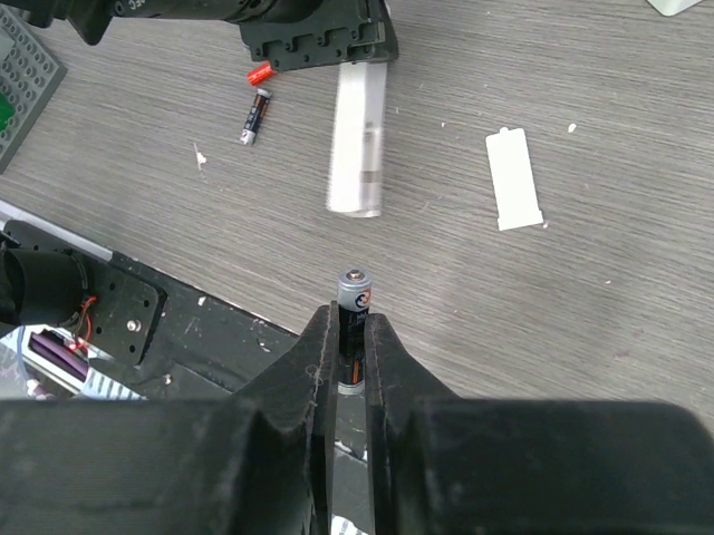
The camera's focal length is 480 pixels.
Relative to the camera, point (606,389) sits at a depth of 282 millimeters.
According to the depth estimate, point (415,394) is 84 millimeters from the camera.
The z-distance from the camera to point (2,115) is 457 millimeters.
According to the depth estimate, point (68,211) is 444 millimeters from the camera.
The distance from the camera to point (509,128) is 308 millimeters.
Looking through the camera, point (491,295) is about 308 millimeters away.
